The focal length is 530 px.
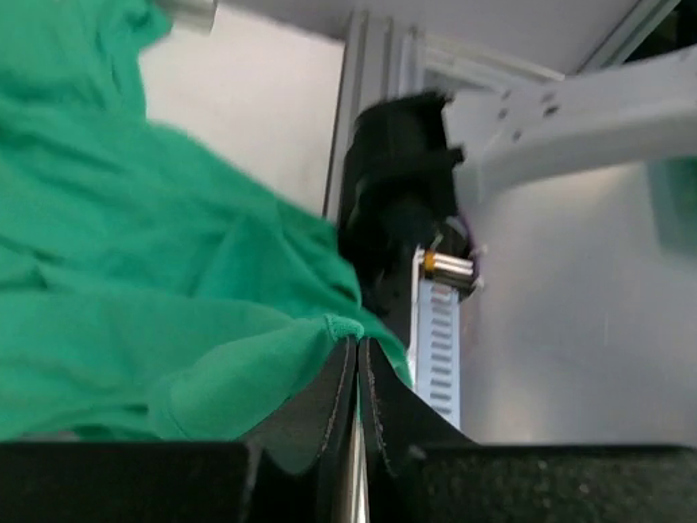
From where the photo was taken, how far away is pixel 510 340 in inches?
18.51

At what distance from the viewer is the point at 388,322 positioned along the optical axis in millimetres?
430

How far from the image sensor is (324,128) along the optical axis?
0.527 m

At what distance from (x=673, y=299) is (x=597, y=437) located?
0.207 m

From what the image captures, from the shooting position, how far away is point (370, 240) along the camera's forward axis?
1.357 ft

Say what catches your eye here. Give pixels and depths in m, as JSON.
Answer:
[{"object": "green cloth", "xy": [91, 267], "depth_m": 0.367}]

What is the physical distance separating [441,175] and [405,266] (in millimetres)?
130

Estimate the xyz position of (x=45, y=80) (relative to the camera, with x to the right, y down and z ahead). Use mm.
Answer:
(-234, -140, 420)

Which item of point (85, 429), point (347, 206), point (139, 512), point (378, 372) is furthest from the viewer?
point (347, 206)

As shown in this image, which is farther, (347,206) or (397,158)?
(347,206)

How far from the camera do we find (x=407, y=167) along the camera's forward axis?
0.341 meters

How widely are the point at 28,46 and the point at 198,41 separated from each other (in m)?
0.156

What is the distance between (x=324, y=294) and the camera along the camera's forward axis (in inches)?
15.19

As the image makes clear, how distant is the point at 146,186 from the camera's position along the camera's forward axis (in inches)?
16.32

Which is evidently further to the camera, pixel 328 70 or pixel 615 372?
pixel 328 70

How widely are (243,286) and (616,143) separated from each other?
0.884 feet

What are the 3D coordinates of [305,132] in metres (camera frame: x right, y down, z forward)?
(-0.041, -0.123, 0.516)

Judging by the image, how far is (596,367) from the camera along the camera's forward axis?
485mm
